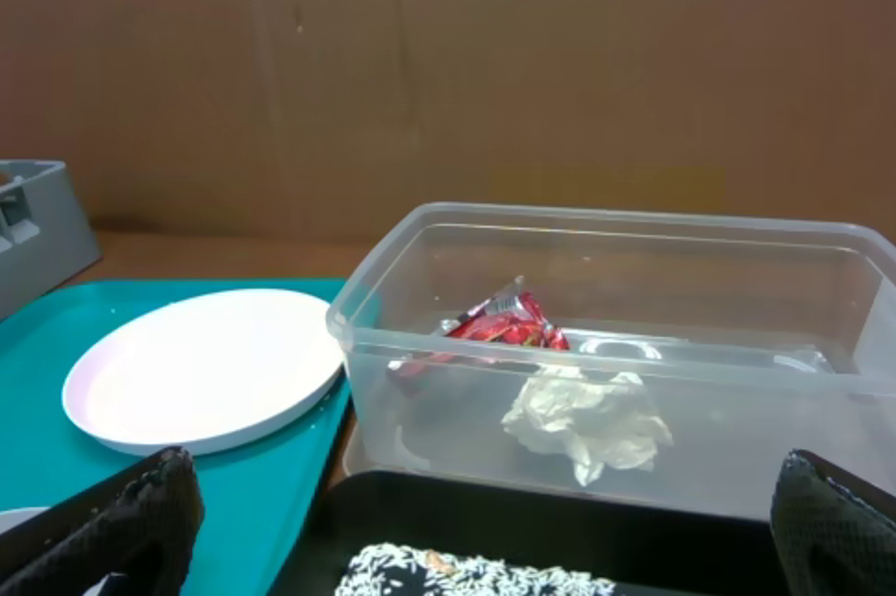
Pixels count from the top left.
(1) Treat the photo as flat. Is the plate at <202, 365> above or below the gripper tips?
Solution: The plate at <202, 365> appears above the gripper tips in the photo.
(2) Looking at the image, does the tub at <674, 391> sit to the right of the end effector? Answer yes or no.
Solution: Yes
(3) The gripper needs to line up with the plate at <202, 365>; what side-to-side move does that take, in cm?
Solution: Around 21 cm to the left.
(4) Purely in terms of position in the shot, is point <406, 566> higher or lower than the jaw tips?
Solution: In the shot, point <406, 566> appears lower than the jaw tips.
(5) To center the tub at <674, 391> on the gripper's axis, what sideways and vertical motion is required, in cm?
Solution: Shift 9 cm to the right and 10 cm down.
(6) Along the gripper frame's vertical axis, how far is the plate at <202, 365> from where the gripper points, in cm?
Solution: It's 18 cm down in the gripper's frame.
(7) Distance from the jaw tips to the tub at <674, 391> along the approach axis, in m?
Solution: Close to 0.15 m.
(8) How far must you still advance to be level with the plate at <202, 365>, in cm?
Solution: About 29 cm.
